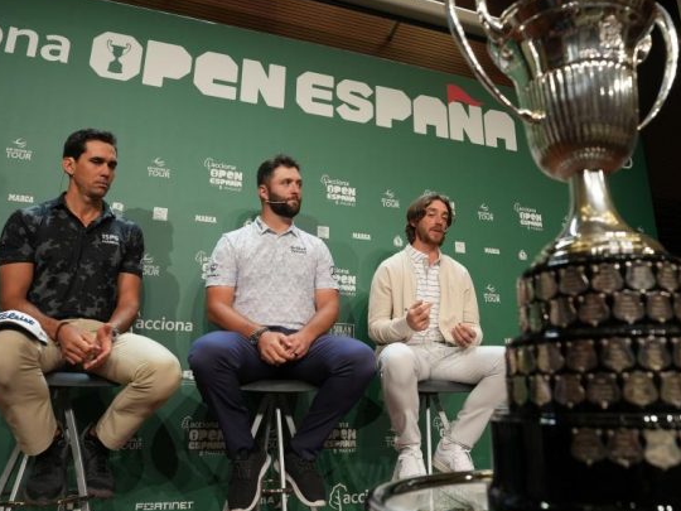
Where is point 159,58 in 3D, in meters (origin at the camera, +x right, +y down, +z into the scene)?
(-1.00, -1.09, 2.98)

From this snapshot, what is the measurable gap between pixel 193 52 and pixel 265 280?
1516mm

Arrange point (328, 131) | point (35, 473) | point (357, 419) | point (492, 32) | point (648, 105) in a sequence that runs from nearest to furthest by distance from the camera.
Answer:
point (492, 32), point (35, 473), point (357, 419), point (328, 131), point (648, 105)

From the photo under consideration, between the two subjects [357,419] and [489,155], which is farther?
[489,155]

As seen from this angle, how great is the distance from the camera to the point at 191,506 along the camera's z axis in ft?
7.73

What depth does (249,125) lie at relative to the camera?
3061 millimetres

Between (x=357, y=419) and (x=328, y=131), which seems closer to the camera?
(x=357, y=419)

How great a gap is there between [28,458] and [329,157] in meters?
2.15

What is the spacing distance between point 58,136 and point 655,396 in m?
2.80

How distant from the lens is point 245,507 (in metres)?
1.71

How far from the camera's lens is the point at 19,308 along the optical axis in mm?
1893

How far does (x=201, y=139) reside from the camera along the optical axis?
9.58 ft

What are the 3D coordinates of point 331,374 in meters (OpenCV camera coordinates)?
(-0.04, 0.43, 2.01)

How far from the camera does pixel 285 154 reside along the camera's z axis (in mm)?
3096

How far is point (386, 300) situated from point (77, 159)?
4.92ft

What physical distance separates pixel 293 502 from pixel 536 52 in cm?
225

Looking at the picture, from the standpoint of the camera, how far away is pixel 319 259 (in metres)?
2.56

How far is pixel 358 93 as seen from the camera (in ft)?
11.2

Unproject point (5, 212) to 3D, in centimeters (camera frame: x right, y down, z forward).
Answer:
(-155, -20, 245)

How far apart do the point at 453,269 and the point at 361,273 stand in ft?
1.71

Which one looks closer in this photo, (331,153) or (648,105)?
(331,153)

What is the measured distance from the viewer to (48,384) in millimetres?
1694

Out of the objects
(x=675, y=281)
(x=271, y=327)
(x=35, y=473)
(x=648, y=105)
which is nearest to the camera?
(x=675, y=281)
